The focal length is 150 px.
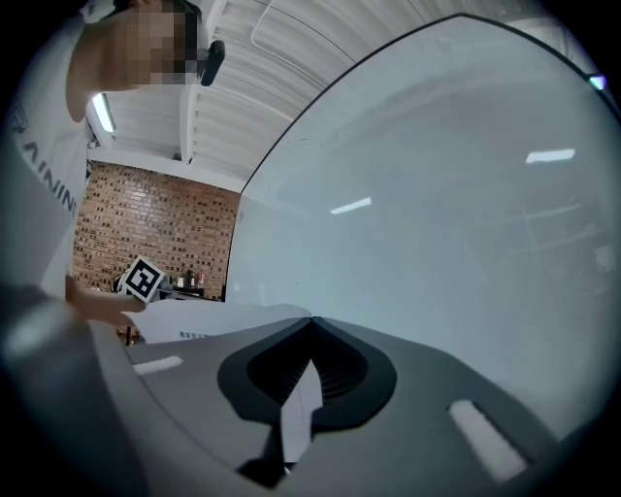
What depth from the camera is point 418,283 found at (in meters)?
0.11

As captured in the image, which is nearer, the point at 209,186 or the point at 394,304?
the point at 394,304

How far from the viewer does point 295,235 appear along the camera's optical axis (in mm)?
277

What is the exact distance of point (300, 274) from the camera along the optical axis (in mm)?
249

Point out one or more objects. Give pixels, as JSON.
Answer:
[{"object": "paper", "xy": [209, 320]}]

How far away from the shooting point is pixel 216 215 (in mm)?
1815

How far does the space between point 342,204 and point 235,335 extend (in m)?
0.19

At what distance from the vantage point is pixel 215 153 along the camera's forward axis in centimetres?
167.7

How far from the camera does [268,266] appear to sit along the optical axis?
34.4cm

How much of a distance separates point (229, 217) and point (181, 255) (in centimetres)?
81.4

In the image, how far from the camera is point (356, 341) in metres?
0.07

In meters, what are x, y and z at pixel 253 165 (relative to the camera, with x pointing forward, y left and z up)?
(1.969, 0.881, 1.250)

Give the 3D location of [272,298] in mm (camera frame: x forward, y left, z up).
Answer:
(308, 88, -111)

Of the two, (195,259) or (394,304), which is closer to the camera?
(394,304)

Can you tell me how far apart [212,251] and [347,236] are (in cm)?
205.5

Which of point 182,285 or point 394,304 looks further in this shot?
point 182,285

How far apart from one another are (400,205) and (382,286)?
87 mm

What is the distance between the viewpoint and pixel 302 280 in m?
0.24
